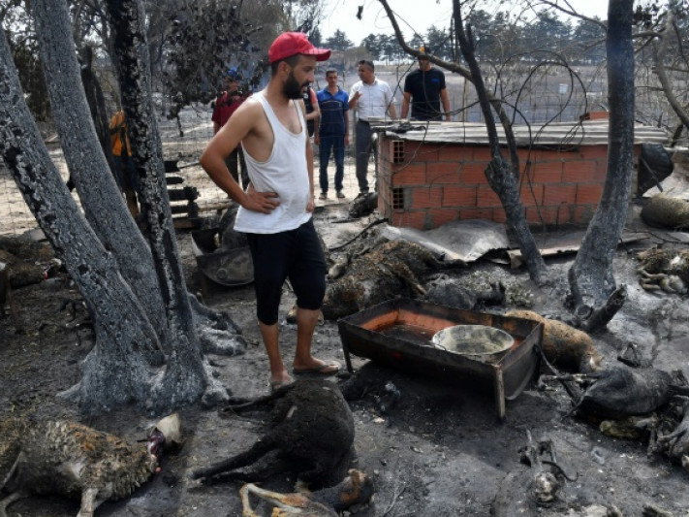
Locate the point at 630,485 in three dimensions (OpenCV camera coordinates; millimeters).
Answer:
(1476, 1172, 3144)

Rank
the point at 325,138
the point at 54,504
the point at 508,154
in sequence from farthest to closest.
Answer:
the point at 325,138, the point at 508,154, the point at 54,504

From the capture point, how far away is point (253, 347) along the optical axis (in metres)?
4.99

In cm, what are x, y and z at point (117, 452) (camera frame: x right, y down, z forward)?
(-118, 101, 309)

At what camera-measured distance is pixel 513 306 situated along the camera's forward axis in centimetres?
565

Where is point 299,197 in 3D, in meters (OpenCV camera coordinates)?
(-0.28, -0.38, 3.74)

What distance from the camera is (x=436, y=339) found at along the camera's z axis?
4089 mm

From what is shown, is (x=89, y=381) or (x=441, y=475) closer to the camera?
(x=441, y=475)

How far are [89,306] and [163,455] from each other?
3.65 ft

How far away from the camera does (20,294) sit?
6508 millimetres

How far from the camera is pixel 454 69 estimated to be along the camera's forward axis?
18.9 ft

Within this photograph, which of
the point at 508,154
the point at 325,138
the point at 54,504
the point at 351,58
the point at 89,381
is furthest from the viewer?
the point at 351,58

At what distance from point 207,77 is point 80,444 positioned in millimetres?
4270

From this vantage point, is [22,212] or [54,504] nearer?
[54,504]

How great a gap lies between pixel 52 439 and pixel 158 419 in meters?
0.81

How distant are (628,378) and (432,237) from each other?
11.8ft

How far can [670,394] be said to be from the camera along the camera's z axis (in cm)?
369

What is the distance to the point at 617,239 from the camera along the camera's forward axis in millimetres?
5510

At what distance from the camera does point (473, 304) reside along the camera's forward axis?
5302 mm

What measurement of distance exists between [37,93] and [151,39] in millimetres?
2251

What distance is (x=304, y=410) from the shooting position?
3189 millimetres

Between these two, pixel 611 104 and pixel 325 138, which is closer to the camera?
pixel 611 104

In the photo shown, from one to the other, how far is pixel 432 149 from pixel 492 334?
3477 millimetres
